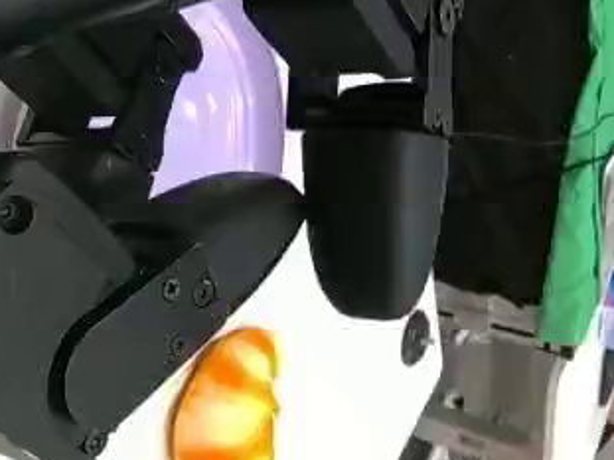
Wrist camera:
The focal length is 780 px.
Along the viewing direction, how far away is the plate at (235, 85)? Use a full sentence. The plate at (235, 85) is at a depth of 451 mm.
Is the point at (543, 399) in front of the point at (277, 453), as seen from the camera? No.
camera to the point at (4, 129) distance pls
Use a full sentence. The range from the camera to the point at (4, 129) is 333 mm.
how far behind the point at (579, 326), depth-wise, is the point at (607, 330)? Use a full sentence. The distance from the camera to the point at (607, 330) minus the distance to the point at (579, 326) comes out to 284 mm.
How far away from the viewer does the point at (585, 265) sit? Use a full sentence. From where the picture was taken, the point at (585, 265) is about 984 mm away.
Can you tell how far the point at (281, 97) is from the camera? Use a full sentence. The point at (281, 97) is at a depth of 472 mm.
